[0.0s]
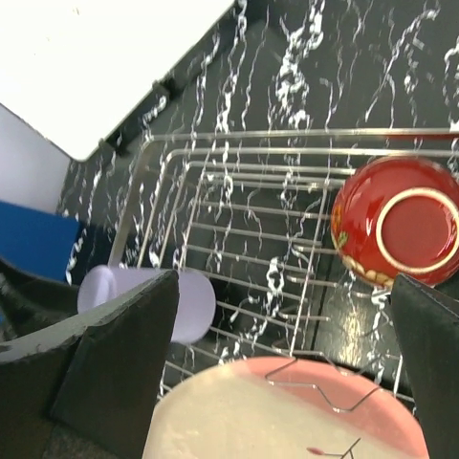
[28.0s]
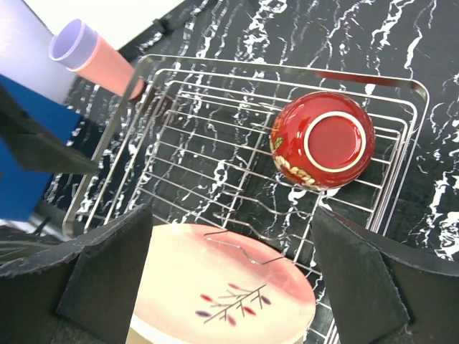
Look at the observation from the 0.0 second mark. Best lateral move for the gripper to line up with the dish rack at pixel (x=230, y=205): left.
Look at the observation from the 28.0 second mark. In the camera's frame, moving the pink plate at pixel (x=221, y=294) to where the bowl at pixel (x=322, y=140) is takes 3.9 inches to the right, 5.7 inches up and 0.4 inches forward.
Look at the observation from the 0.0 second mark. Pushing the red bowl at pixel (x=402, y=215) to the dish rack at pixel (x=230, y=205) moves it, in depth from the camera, farther
